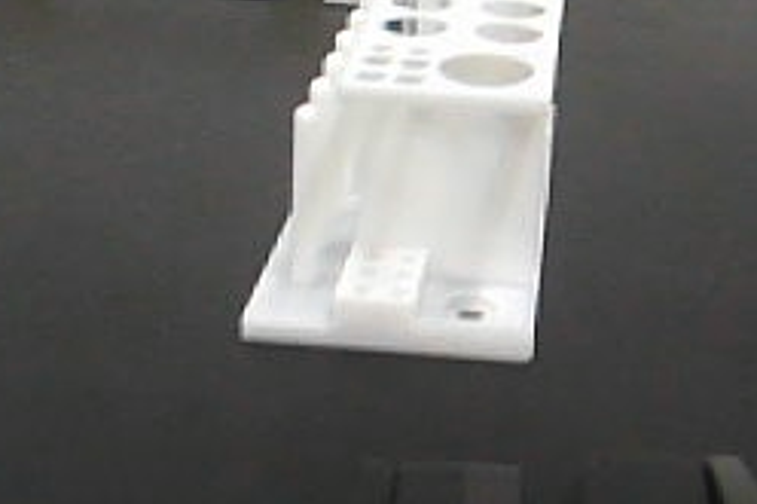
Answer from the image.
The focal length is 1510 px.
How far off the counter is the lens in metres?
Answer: About 0.261 m.
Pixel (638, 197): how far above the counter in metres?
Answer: About 0.000 m.
